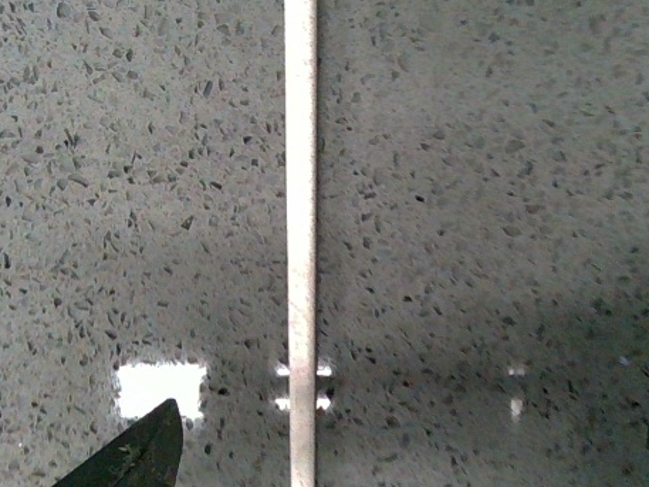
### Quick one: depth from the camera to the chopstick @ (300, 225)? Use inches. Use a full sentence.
From the viewpoint of this photo, the chopstick @ (300, 225) is 5.2 inches away.

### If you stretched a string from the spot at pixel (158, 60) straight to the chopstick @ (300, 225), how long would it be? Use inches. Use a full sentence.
A string stretched from the spot at pixel (158, 60) to the chopstick @ (300, 225) would measure 2.0 inches.

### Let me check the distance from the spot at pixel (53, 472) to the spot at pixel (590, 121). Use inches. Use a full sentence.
Going straight from the spot at pixel (53, 472) to the spot at pixel (590, 121) covers 6.1 inches.

